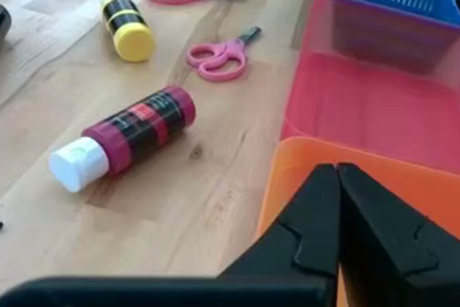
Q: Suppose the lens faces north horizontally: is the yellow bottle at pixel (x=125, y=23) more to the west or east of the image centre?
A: West
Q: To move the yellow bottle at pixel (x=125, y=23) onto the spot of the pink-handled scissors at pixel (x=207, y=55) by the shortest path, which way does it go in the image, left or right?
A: Right
